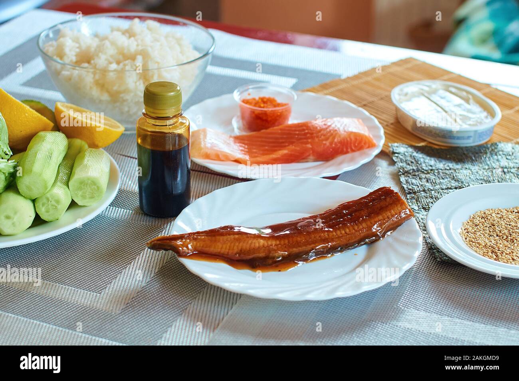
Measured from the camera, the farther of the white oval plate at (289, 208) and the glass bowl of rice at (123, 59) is the glass bowl of rice.
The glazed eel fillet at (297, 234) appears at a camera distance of 0.637 m.
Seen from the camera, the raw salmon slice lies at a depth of 0.789 m.
